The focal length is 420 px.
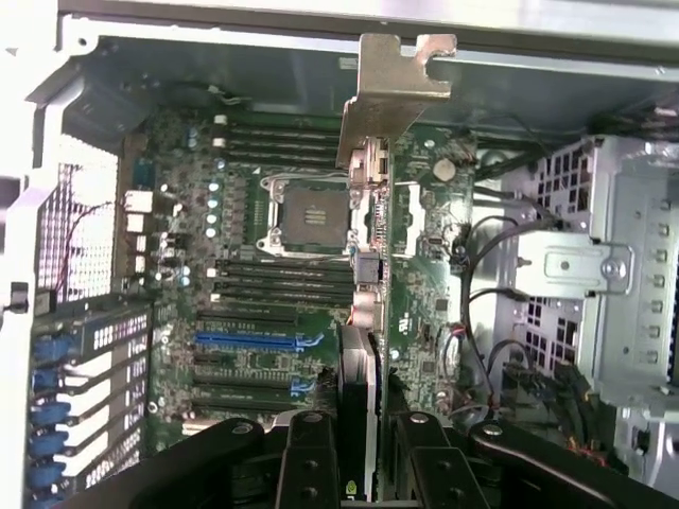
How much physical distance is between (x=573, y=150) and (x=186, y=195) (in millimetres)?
333

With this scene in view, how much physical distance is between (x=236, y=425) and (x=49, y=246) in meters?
0.215

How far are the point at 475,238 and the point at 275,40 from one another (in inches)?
9.75

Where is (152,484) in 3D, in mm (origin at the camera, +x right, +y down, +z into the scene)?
(-35, 42, 77)

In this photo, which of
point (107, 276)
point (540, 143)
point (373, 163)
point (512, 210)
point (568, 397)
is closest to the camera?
point (373, 163)

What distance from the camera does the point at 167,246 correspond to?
375mm

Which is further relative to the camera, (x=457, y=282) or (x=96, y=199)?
(x=457, y=282)

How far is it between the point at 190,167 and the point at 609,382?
1.259 feet

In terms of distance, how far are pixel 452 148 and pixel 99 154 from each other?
294mm

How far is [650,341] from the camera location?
309 millimetres

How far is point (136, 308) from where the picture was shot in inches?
13.98

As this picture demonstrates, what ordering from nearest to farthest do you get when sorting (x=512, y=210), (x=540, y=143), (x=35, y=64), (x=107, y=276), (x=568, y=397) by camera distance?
(x=35, y=64)
(x=568, y=397)
(x=107, y=276)
(x=540, y=143)
(x=512, y=210)

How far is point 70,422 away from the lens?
27.3 centimetres

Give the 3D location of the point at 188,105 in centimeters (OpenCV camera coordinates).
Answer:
(-13.3, -13.6, 36.7)

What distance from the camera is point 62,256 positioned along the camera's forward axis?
26.4 centimetres

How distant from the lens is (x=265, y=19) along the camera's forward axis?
8.97 inches

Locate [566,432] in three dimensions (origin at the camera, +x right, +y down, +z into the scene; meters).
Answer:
(0.169, 0.128, 0.307)

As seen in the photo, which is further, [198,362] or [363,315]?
[198,362]

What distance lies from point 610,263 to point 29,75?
1.295ft

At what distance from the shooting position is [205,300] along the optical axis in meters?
0.381

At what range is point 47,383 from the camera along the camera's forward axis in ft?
0.859

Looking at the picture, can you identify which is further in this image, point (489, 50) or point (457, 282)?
point (457, 282)

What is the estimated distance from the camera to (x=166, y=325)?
0.382 m
